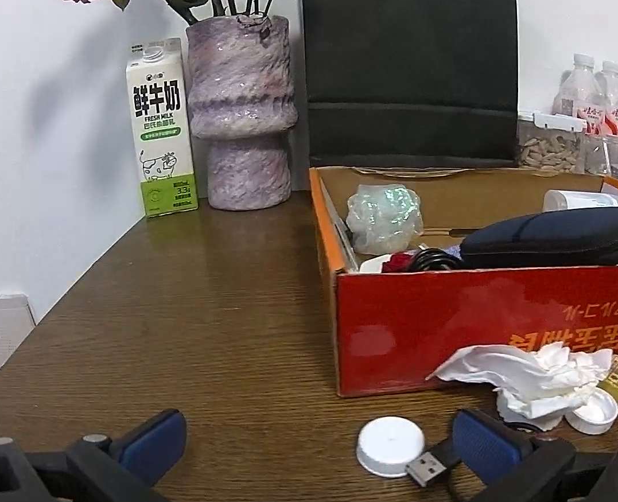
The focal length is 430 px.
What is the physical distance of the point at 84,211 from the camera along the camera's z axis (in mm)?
658

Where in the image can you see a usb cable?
[433,465]

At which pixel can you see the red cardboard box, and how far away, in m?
[525, 325], 0.193 m

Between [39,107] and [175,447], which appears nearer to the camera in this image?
[175,447]

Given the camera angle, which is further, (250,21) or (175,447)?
(250,21)

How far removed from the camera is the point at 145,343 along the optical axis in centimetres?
27.3

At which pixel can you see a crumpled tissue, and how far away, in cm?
(531, 376), 16.4 cm

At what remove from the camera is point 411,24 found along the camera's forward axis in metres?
0.449

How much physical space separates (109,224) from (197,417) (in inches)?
21.81

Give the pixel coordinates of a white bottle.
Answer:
(576, 201)

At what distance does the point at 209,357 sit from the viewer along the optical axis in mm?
255

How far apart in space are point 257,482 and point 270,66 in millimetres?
442

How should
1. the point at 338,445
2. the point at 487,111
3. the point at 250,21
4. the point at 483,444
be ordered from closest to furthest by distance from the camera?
the point at 483,444 < the point at 338,445 < the point at 250,21 < the point at 487,111

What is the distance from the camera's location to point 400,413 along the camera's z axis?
0.199 meters

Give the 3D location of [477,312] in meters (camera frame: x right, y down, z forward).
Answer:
(0.079, 0.028, 0.189)

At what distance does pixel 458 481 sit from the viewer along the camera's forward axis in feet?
0.511

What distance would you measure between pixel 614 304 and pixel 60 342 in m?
0.369

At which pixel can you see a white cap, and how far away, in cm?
[391,446], 16.7 cm

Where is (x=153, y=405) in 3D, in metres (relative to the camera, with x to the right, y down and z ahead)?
(-0.087, 0.083, 0.215)

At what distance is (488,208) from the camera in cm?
41.1

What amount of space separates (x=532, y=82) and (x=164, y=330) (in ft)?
2.007

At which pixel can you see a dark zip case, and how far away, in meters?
(554, 238), 0.209 meters

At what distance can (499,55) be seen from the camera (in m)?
0.445
